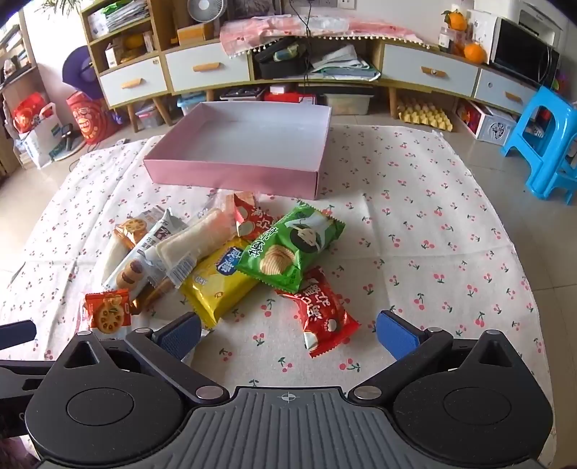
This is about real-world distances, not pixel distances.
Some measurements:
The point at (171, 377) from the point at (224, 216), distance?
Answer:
23.7 cm.
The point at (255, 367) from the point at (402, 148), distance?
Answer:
39.8 cm.
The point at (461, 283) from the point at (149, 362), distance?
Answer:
29.6 cm.
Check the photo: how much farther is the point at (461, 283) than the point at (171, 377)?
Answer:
19.1 cm.
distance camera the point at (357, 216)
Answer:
31.6 cm.
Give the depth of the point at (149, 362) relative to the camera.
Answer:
6.7 cm.
